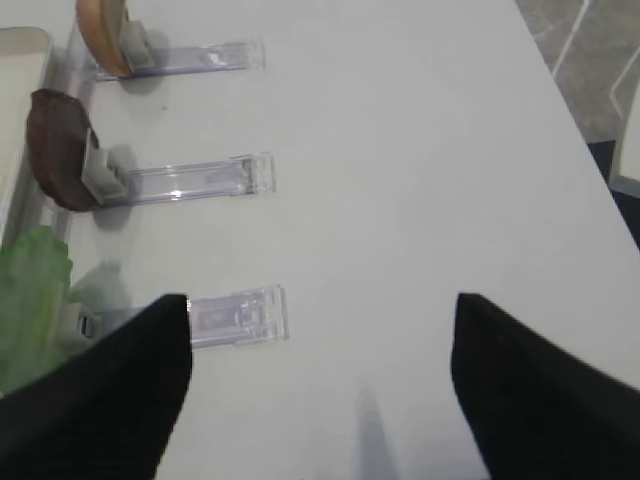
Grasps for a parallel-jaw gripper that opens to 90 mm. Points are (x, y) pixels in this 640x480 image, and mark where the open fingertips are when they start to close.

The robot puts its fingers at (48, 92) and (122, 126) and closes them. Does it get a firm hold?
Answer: No

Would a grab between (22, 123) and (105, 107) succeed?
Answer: Yes

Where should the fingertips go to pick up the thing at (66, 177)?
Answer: [[10, 155], [102, 144]]

